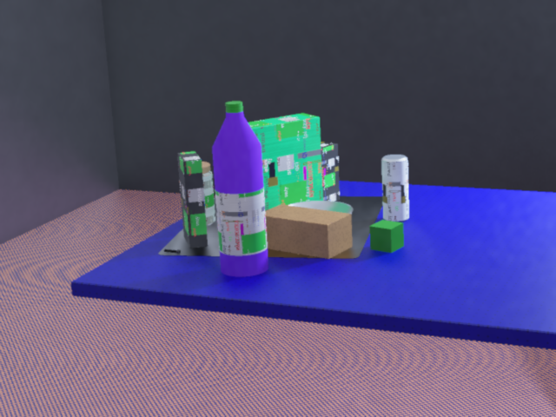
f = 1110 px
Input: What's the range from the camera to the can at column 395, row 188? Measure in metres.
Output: About 2.26 m.
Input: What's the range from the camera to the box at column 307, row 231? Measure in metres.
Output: About 2.08 m.
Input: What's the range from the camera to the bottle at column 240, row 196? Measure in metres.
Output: About 1.96 m.
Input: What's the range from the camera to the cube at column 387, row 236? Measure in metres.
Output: About 2.09 m.
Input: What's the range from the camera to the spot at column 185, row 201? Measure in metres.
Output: About 2.17 m.
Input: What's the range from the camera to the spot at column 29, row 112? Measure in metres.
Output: About 5.66 m.
